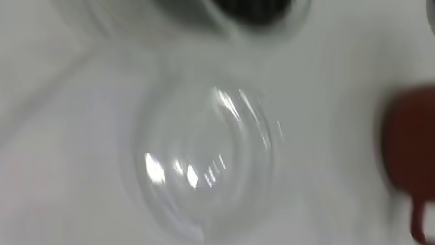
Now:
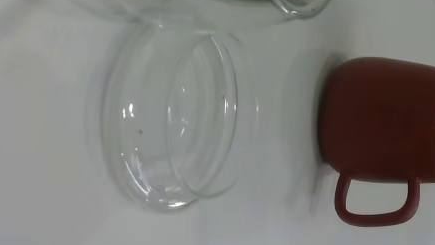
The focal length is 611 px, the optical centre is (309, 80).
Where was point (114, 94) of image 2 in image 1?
[144, 148]
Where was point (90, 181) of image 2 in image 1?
[130, 223]
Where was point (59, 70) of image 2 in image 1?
[88, 135]
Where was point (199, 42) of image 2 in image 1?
[227, 94]
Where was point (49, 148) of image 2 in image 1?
[87, 198]
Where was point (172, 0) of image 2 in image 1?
[193, 63]
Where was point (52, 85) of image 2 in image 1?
[83, 147]
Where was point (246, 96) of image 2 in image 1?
[289, 136]
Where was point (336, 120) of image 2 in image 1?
[397, 148]
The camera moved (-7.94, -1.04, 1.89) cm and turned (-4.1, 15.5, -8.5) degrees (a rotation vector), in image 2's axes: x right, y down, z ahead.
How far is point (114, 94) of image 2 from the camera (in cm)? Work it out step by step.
Match in image 1: (144, 148)
Lens distortion: small
Without the rotation = (144, 148) rotated by (4.1, -15.5, 8.5) degrees = (-57, 68)
Disparity in x = -57 − 114 = -171 px
Pixels from centre = -57 − 309 = -366 px
Depth = (focal length × move right − pixels from centre × move ahead) / disparity = (611 × (-7.94) − (-366) × 1.89) / (-171) = (-4851.34 − (-691.74)) / (-171) = -4159.6 / (-171) = 24.3 cm
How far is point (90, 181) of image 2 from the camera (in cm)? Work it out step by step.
Match in image 1: (130, 223)
Lens distortion: small
Without the rotation = (130, 223) rotated by (4.1, -15.5, 8.5) degrees = (-85, 149)
Disparity in x = -85 − 90 = -175 px
Pixels from centre = -85 − 309 = -394 px
Depth = (focal length × move right − pixels from centre × move ahead) / disparity = (611 × (-7.94) − (-394) × 1.89) / (-175) = (-4851.34 − (-744.66)) / (-175) = -4106.68 / (-175) = 23.5 cm
